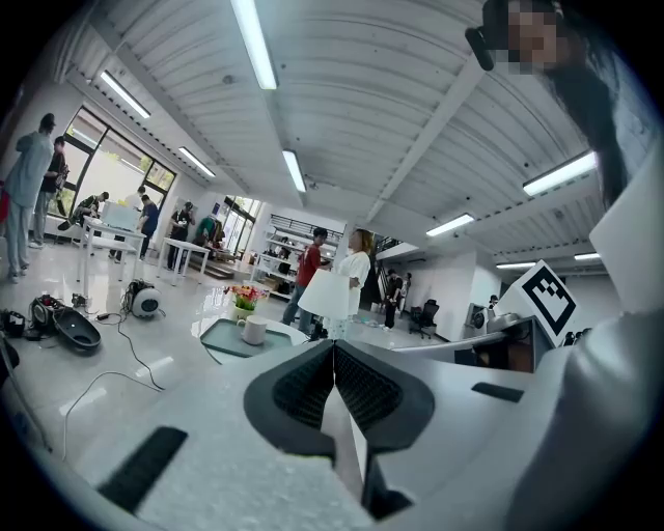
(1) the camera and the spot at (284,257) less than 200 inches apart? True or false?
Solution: True
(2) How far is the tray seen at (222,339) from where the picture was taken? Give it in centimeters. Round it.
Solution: 47
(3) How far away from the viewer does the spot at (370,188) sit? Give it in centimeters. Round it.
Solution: 292
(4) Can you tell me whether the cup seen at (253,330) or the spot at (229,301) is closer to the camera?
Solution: cup seen at (253,330)
